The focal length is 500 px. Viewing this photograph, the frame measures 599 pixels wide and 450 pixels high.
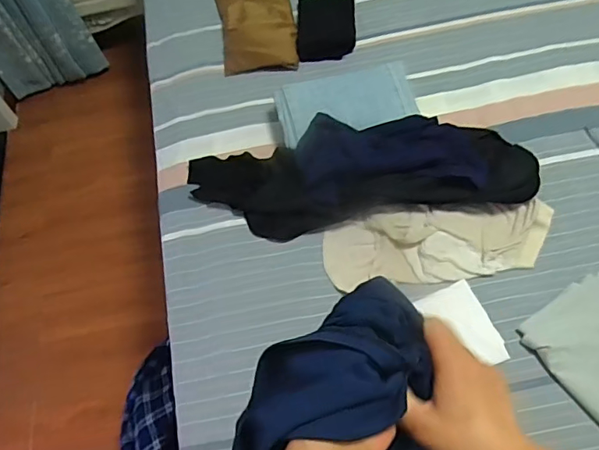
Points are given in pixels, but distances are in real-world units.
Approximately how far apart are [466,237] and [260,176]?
39.2cm

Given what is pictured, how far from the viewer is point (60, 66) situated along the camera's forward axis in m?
1.916

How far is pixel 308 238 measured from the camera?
3.027 feet

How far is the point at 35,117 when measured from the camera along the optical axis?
195.0 cm

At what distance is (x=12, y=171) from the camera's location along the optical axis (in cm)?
184.4

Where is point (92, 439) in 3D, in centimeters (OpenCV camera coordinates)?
(-53.3, 55.0, 131.0)

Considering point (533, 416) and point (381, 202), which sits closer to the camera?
point (533, 416)

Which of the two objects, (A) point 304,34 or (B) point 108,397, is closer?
(A) point 304,34

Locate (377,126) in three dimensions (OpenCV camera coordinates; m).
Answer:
(0.145, -0.184, 0.943)

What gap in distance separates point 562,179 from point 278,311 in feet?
1.931

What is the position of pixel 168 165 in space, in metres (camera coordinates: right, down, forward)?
(-0.282, -0.129, 1.084)

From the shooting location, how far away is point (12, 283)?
1.582 m

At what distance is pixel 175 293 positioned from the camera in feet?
2.936

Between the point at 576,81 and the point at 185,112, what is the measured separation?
0.862 m

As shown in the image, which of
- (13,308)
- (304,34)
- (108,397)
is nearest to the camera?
(304,34)

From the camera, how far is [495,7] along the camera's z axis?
4.152ft

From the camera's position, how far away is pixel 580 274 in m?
0.850

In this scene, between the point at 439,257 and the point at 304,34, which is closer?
the point at 439,257

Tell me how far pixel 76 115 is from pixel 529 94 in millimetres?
1642

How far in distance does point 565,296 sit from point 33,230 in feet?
5.362

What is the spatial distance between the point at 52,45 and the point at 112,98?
27.3 centimetres

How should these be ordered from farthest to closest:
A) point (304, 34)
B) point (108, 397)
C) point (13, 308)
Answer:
point (13, 308) > point (108, 397) > point (304, 34)

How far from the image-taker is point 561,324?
2.609 feet
